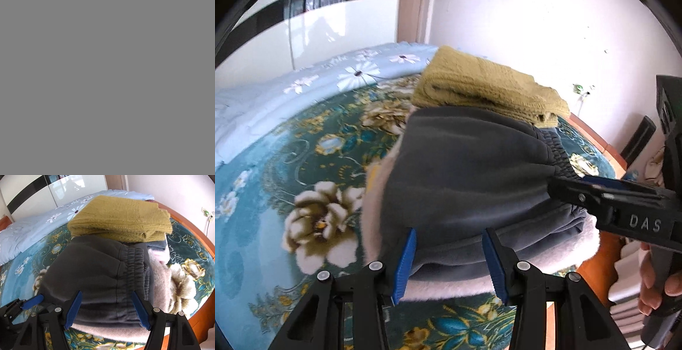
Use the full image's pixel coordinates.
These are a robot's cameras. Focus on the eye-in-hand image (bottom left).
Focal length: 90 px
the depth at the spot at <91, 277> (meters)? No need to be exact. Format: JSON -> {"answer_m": 0.15}
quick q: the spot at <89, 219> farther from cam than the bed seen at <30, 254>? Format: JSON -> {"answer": false}
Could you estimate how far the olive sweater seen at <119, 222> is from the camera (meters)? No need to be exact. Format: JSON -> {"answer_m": 0.18}
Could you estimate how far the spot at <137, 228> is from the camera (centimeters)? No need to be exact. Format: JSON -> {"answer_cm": 17}
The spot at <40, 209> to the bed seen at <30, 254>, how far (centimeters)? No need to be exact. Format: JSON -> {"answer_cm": 143}
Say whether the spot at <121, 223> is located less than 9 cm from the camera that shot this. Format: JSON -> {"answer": false}
